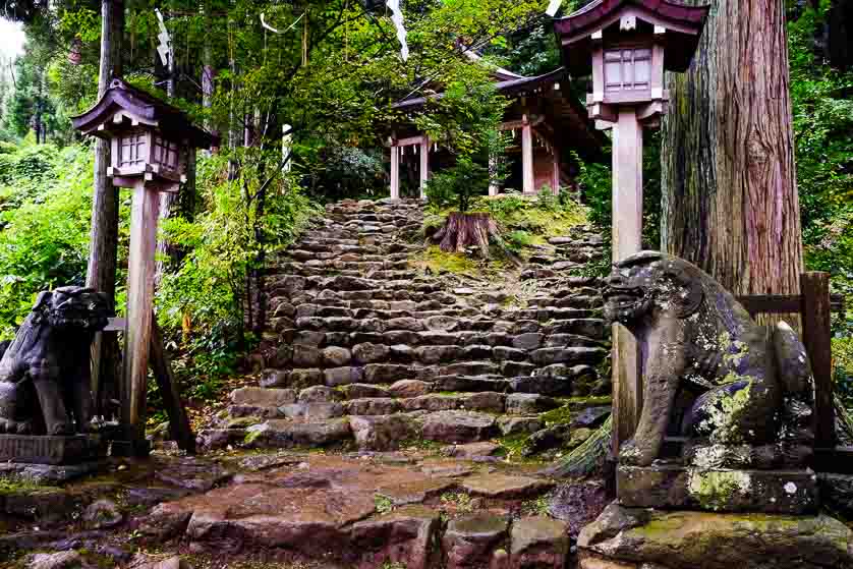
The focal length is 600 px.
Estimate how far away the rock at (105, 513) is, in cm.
390.2
